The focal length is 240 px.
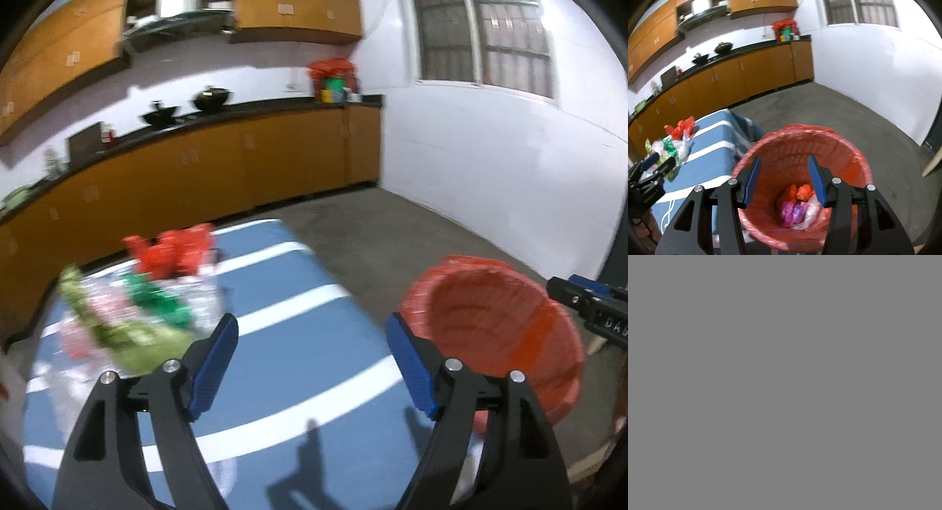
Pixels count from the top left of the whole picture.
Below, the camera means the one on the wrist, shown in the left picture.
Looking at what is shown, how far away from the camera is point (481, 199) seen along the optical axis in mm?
1246

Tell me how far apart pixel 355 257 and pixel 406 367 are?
1.176 meters

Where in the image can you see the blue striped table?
(299, 354)

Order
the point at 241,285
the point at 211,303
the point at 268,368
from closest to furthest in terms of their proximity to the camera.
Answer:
the point at 268,368 → the point at 211,303 → the point at 241,285

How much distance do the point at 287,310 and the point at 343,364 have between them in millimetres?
99

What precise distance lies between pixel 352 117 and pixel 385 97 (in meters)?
0.372

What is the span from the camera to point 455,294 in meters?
0.326

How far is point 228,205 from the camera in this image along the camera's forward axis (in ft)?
5.251

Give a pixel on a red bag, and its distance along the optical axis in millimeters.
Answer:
(492, 326), 337 millimeters

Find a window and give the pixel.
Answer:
(513, 50)

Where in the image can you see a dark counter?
(261,109)

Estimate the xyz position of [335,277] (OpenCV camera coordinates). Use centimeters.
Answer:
(9.8, 10.5, 111.9)

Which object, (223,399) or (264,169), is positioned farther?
(264,169)

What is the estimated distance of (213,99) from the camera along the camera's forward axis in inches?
52.11

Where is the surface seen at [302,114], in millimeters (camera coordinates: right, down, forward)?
(-79, -993, 1506)

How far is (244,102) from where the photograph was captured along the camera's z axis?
1729 millimetres

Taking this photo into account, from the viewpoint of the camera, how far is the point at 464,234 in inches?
53.86

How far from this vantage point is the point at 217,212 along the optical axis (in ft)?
5.196

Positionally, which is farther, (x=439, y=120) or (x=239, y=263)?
(x=439, y=120)

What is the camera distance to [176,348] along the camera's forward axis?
0.193 m

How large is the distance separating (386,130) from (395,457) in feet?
7.033
